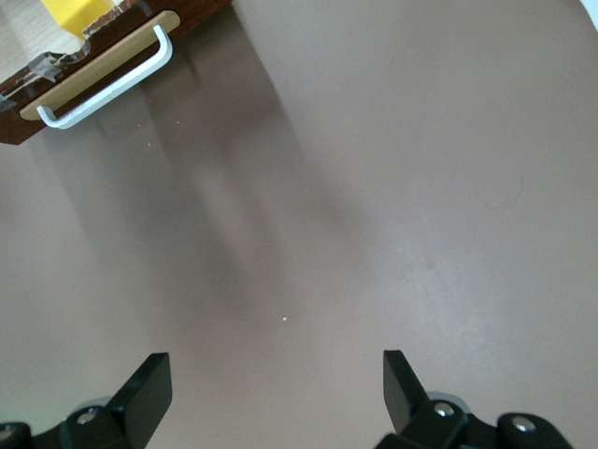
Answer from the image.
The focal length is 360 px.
Operator: If the white handle at (163, 55) were in the middle of the frame, which direction, left or right, would the camera turn to put the yellow block at (73, 14) there instead?
Robot: left
Operator: Rotate the picture 270 degrees clockwise. Does the white handle at (163, 55) end up above or below the yellow block at (73, 14)?
Robot: above
